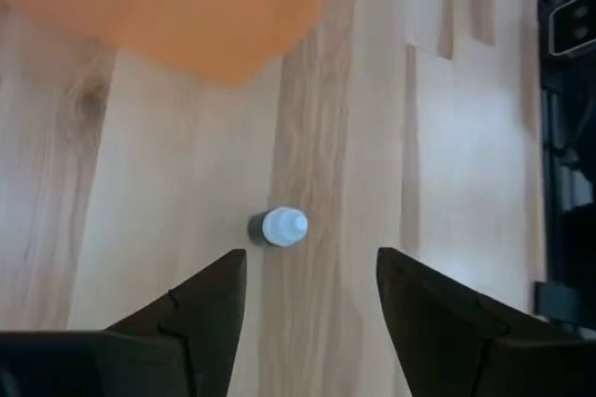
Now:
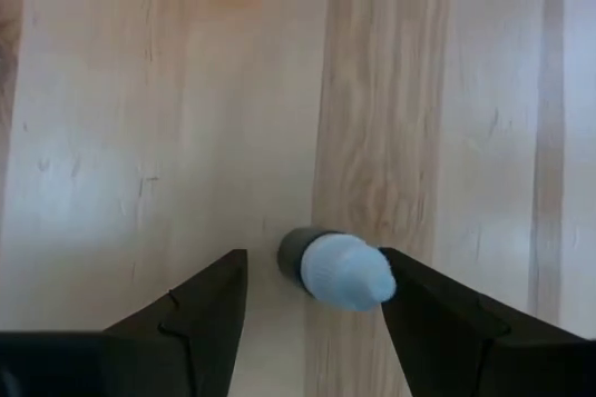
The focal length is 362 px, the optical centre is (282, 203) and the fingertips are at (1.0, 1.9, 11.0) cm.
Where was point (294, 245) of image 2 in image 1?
[257, 218]
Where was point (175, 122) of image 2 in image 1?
[191, 150]
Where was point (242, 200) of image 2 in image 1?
[227, 197]
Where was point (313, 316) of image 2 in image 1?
[268, 260]
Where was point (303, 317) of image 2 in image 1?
[262, 260]
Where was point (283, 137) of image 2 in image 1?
[252, 161]
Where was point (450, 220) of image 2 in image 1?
[351, 213]
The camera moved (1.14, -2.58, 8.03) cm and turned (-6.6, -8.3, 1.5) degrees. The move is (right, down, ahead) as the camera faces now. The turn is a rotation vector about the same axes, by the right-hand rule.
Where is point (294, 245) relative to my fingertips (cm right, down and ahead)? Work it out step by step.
Match in image 1: (257, 218)
Lens distortion: small
Without the rotation = (257, 218) rotated by (6.6, 8.3, -1.5) degrees = (309, 176)
Shift in y = 176 - 245 = -69 px
Pixels from centre = 176 - 203 = -27 px
Depth = (focal length · move down - pixels from centre · move ahead) / shift = (362 · (-2.58) - (-27) · 8.03) / (-69) = (-933.96 - (-216.81)) / (-69) = -717.15 / (-69) = 10.4 cm
Right of the camera = (x - centre x) · depth / focal length = (294 - 282) · 10.4 / 362 = 0.3 cm
Down from the camera = (y - centre y) · depth / focal length = (245 - 203) · 10.4 / 362 = 1.2 cm
From the fingertips = (right, down, depth) - fingertips = (0.3, 1.2, 10.4) - (1.0, 1.9, 11.0) = (-0.7, -0.7, -0.6) cm
If I closed now, would that point be between the fingertips? yes
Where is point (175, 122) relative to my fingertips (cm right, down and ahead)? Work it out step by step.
Match in image 1: (191, 150)
Lens distortion: small
Without the rotation = (191, 150) rotated by (6.6, 8.3, -1.5) degrees = (242, 110)
Shift in x = 242 - 175 = 67 px
Pixels from centre = 242 - 282 = -40 px
Depth = (focal length · move right - pixels from centre · move ahead) / shift = (362 · 1.14 - (-40) · 8.03) / 67 = (412.68 - (-321.2)) / 67 = 733.88 / 67 = 11.0 cm
Right of the camera = (x - centre x) · depth / focal length = (175 - 282) · 11.0 / 362 = -3.3 cm
Down from the camera = (y - centre y) · depth / focal length = (122 - 203) · 11.0 / 362 = -2.5 cm
From the fingertips = (right, down, depth) - fingertips = (-3.3, -2.5, 11.0) - (1.0, 1.9, 11.0) = (-4.3, -4.4, 0.0) cm
If I closed now, would that point be between the fingertips? no
